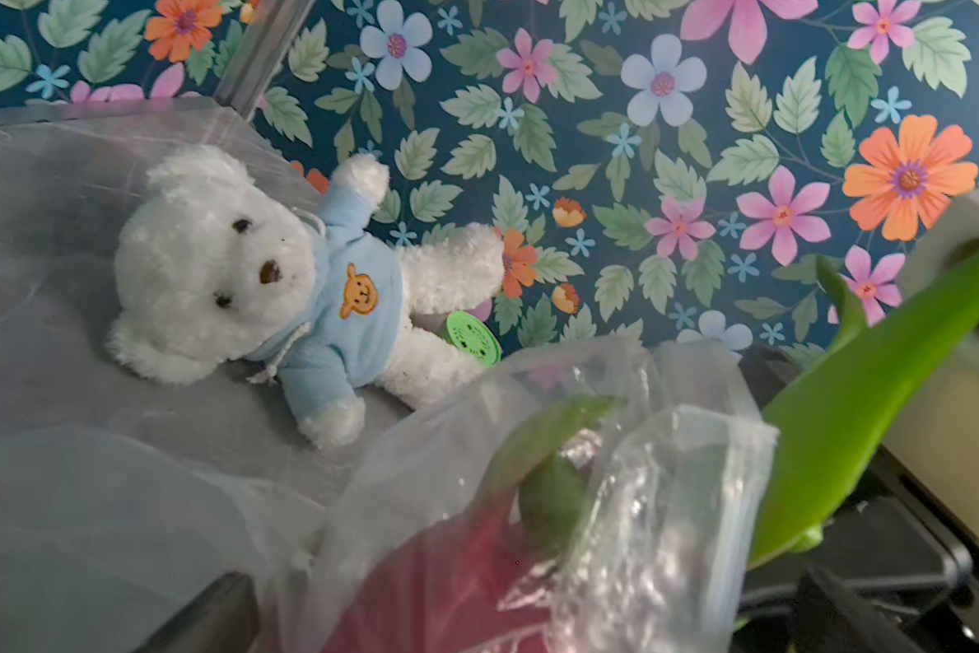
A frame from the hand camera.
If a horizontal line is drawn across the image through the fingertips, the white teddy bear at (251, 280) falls above it.
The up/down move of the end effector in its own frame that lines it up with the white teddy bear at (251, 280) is 6.8 cm down.
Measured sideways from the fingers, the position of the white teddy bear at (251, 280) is 18.0 cm left.
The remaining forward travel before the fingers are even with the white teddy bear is 25.3 cm.
